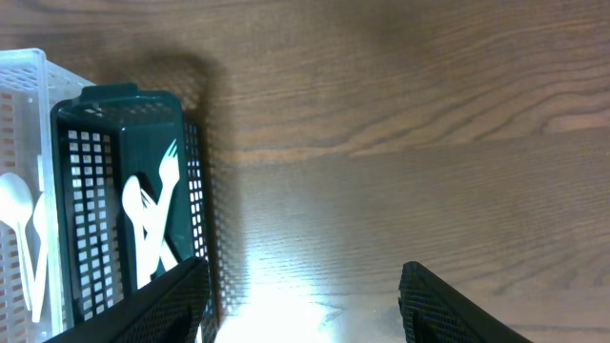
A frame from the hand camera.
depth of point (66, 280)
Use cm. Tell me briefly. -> It's 28.5 cm away.
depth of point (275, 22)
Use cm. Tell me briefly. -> It's 36.5 cm away.
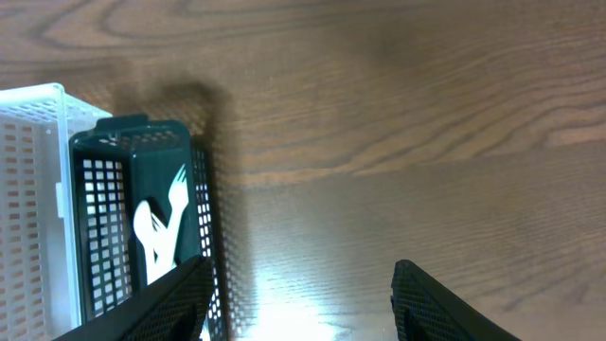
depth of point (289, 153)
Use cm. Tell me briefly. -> It's 37.5 cm away.
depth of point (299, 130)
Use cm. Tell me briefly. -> It's 37.5 cm away.
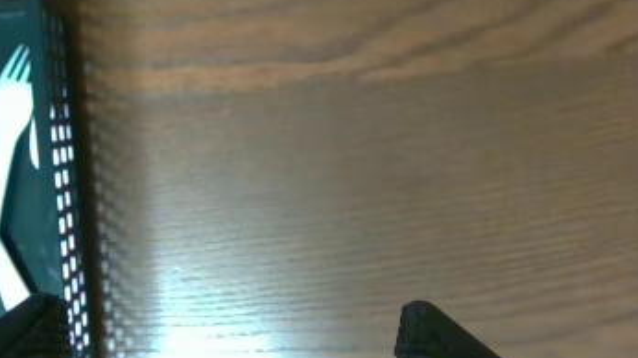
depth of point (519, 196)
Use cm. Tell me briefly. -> It's 37.5 cm away.
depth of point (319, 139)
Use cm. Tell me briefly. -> It's 36.2 cm away.
